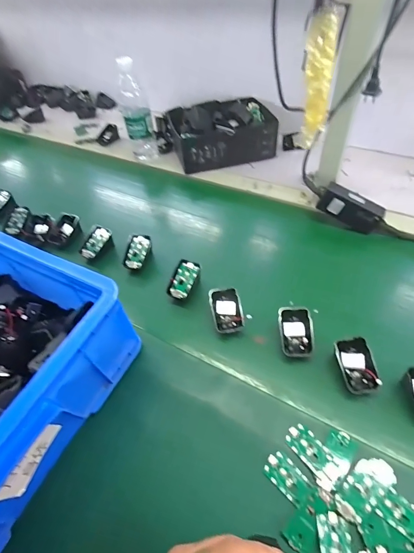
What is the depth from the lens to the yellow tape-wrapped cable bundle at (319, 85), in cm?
19.8
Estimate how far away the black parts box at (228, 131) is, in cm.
79.8
